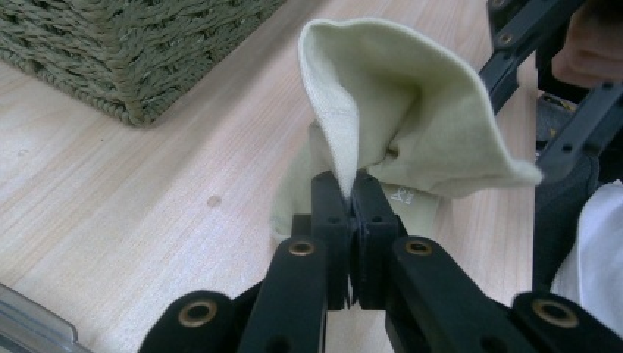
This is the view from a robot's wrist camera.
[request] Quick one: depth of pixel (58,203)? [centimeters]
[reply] 13
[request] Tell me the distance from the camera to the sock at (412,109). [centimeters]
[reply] 12
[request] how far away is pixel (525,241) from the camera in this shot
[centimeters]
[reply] 16
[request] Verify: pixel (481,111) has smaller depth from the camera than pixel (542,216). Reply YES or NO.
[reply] YES.
